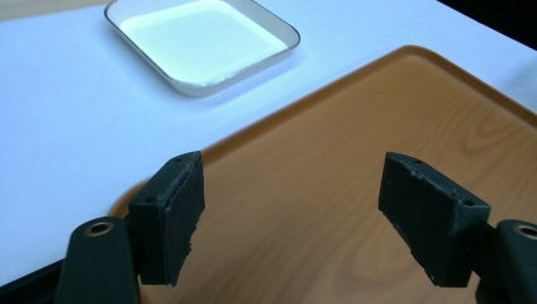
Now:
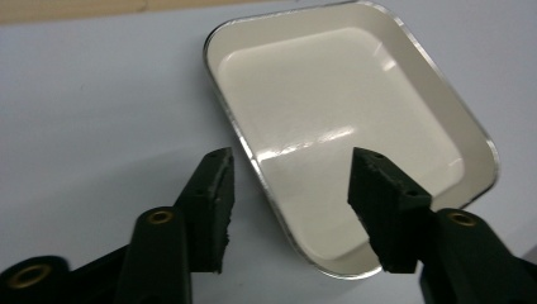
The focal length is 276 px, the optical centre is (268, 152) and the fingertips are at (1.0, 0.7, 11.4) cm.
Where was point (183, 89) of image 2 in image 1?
[99, 38]
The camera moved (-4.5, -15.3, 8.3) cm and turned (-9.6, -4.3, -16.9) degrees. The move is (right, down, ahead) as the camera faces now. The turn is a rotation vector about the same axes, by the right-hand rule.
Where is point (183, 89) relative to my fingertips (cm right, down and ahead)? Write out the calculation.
Same point in image 1: (99, 38)
Lens distortion: small
With the camera's turn undone = (99, 38) rotated by (9.6, 4.3, 16.9) degrees = (160, -60)
Shift in y = -60 − 89 = -149 px
Pixels from centre = -60 − 152 = -212 px
Depth = (focal length × move down − pixels from centre × move ahead) ÷ shift = (276 × (-15.3) − (-212) × 8.3) ÷ (-149) = (-4222.8 − (-1759.6)) ÷ (-149) = -2463.2 ÷ (-149) = 16.5 cm
Right of the camera = (x − centre x) × depth ÷ focal length = (183 − 268) × 16.5 ÷ 276 = -5.1 cm
Down from the camera = (y − centre y) × depth ÷ focal length = (89 − 152) × 16.5 ÷ 276 = -3.8 cm
Offset = (right, down, depth) − fingertips = (-5.1, -3.8, 16.5) − (1.0, 0.7, 11.4) = (-6.1, -4.5, 5.1) cm
Would closing now pinch that exact spot? no
